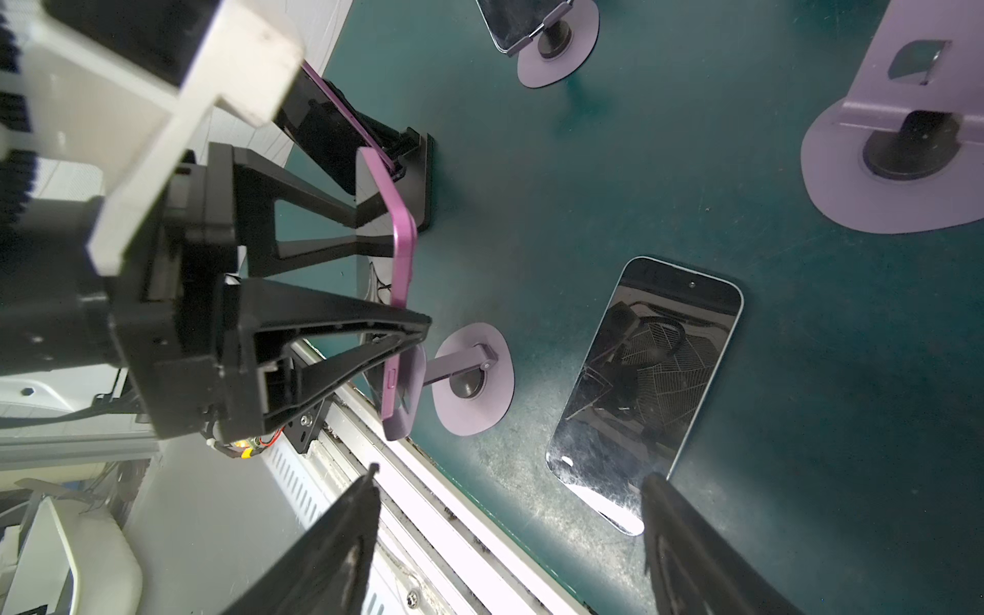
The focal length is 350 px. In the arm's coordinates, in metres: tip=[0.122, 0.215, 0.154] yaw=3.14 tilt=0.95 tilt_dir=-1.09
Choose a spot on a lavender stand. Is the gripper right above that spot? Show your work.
Lavender stand: at (471, 394)
Going straight down, the gripper lands at: (632, 455)
Gap right in the image ≈ -0.120 m
Gap up in the image ≈ 0.038 m
Image right, in the arm's axes = (cos(yaw), sin(yaw)) = (cos(3.14), sin(3.14)) = (-1.000, 0.002)
Image up, in the arm's axes = (-sin(yaw), cos(yaw)) = (-0.002, -1.000)
Move = gap right × image right + gap up × image up = -0.120 × (-1.000, 0.002) + 0.038 × (-0.002, -1.000) = (0.120, -0.038) m
Target = tip + move = (0.122, 0.215) + (0.120, -0.038) = (0.242, 0.177) m
Distance to move = √(0.120² + (-0.038)²) = 0.126 m
Lined up (within 0.02 m)? 0.126 ≥ 0.02, so no
